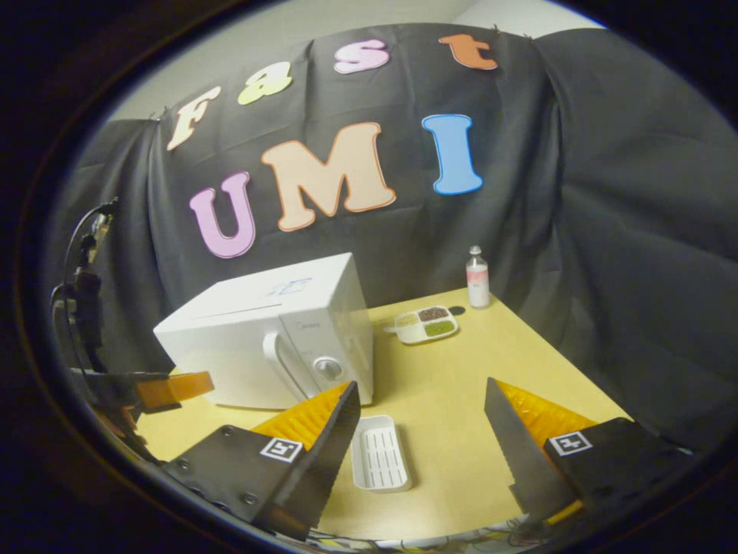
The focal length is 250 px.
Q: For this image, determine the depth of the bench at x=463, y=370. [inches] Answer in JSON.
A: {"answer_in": 16.5}
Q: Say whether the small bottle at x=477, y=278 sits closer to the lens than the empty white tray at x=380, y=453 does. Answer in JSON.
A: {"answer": false}
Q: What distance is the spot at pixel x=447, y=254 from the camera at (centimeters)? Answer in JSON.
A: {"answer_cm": 69.5}
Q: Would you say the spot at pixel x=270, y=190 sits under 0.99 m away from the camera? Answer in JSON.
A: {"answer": true}
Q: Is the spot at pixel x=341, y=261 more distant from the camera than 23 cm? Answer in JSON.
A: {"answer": true}
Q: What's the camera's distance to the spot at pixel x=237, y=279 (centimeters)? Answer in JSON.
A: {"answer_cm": 57.5}
